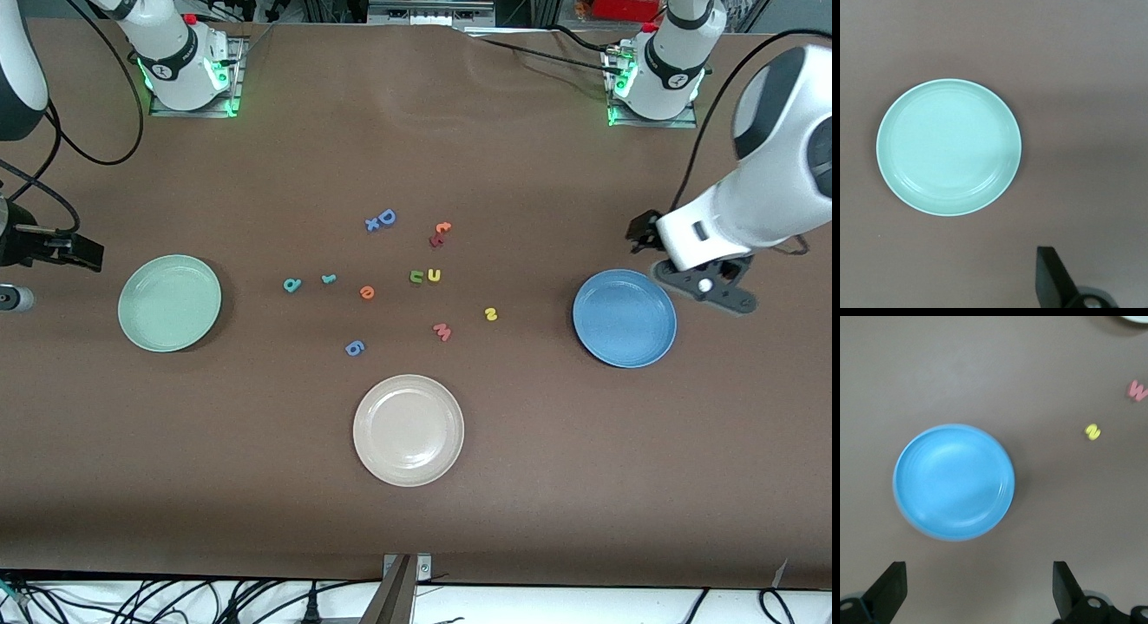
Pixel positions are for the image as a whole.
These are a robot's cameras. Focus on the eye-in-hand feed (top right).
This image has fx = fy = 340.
How far past the fingertips, in the pointing direction, is the green plate at (x=949, y=147)? (Unit: millimetres)
329 millimetres
